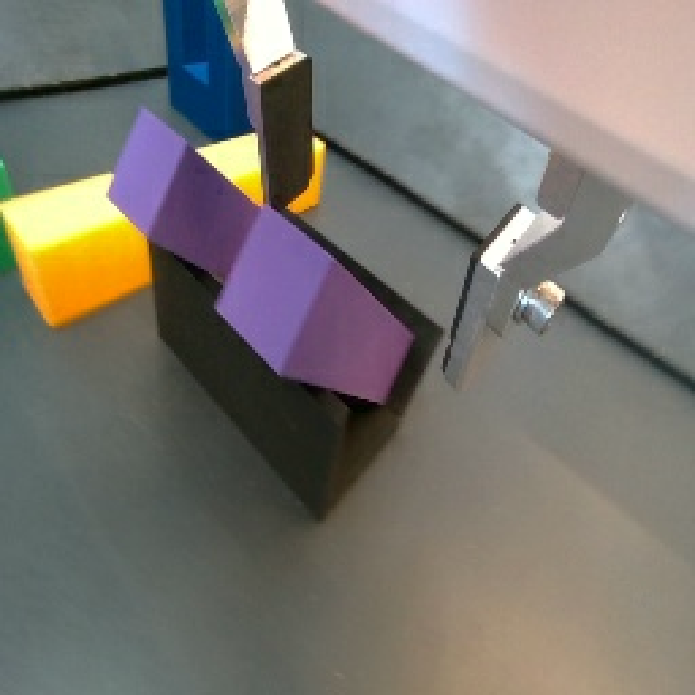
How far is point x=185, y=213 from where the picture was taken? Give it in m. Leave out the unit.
0.16
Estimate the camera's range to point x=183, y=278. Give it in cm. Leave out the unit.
19
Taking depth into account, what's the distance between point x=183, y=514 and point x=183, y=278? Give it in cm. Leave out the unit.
8
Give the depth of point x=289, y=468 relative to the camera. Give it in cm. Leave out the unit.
18
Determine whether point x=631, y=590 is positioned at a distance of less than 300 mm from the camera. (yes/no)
Yes
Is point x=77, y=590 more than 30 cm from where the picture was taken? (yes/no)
No
